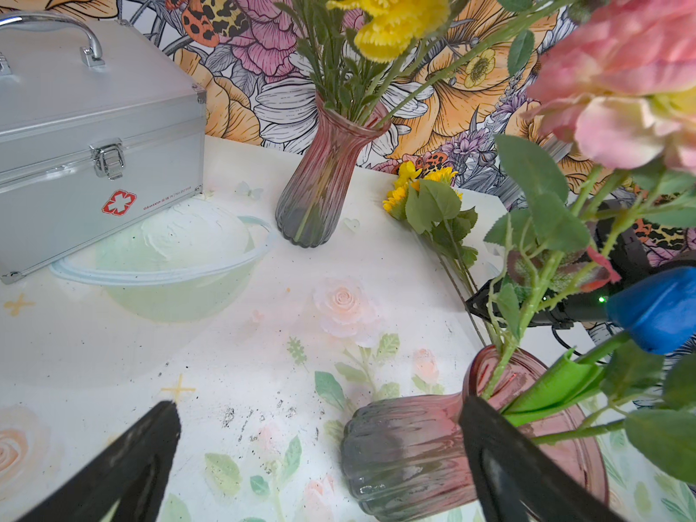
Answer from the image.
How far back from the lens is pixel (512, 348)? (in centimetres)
roughly 20.3cm

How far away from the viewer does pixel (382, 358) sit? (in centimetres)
roughly 42.5cm

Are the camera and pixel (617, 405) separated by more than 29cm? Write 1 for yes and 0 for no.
0

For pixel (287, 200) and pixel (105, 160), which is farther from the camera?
pixel (287, 200)

